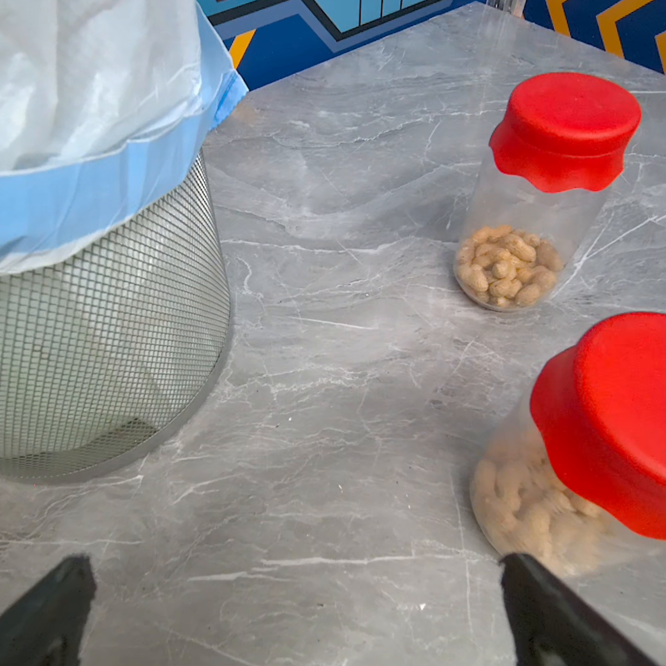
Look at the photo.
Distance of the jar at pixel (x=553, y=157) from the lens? about 22.9 cm
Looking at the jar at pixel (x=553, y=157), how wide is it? about 7.1 cm
